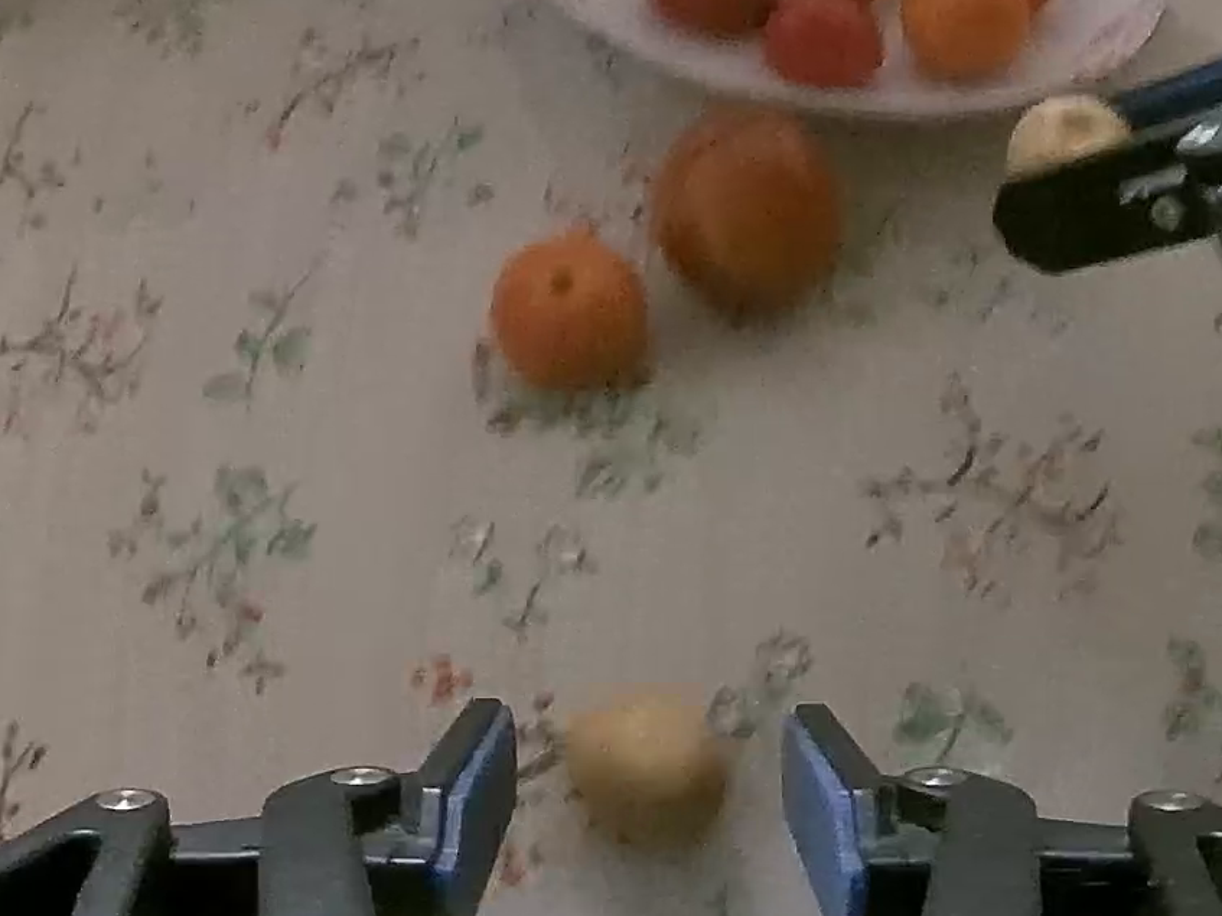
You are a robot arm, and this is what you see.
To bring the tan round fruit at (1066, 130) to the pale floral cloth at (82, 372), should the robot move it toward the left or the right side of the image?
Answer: Left.
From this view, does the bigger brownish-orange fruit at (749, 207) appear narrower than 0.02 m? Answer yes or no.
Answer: No.
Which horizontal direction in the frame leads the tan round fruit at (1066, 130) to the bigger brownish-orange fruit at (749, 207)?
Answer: Left.
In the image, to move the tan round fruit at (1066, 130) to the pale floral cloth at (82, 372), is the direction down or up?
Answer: Down.
